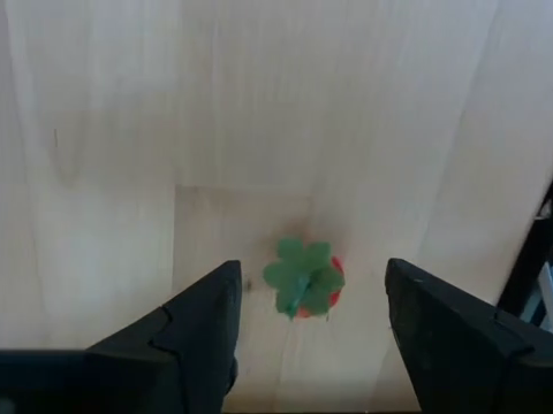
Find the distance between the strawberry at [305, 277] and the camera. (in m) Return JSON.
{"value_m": 0.129}
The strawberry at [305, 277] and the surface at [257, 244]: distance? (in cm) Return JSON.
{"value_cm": 2.3}
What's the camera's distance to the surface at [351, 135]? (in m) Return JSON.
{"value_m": 0.128}
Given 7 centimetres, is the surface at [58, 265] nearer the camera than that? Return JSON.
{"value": false}
